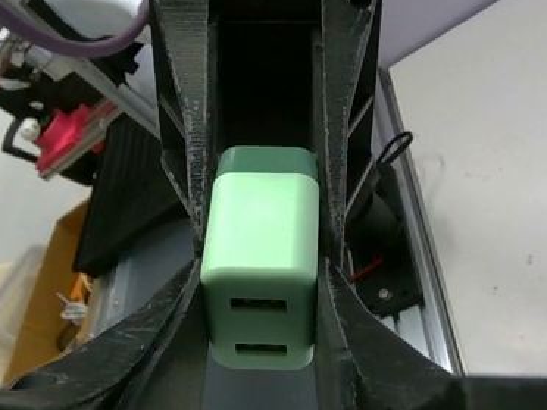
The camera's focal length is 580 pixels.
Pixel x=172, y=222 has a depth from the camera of 97 centimeters.
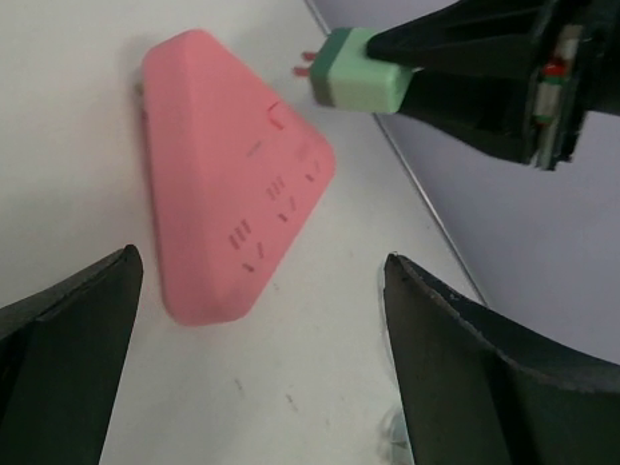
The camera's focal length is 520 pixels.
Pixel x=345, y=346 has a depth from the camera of 33 centimeters.
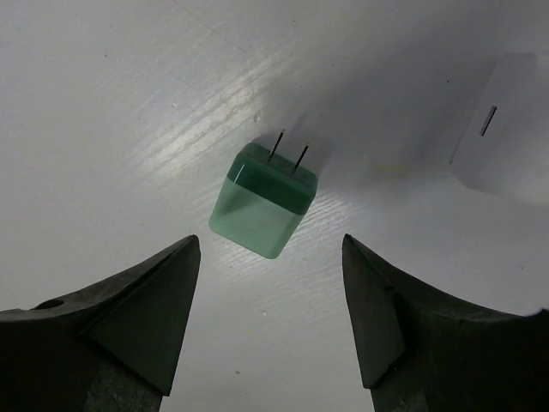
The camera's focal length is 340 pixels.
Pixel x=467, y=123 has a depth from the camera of 15 centimeters.
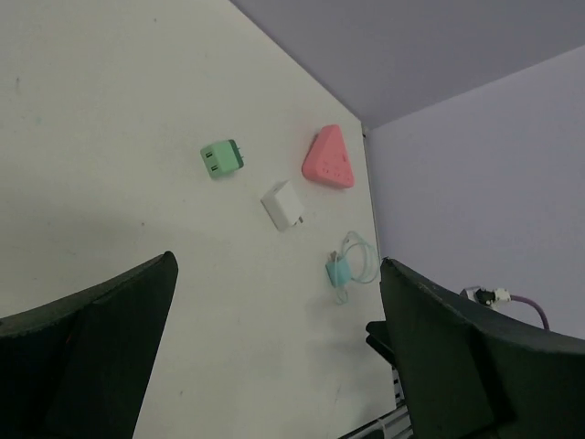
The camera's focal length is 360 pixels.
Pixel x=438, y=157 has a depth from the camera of 89 centimeters.
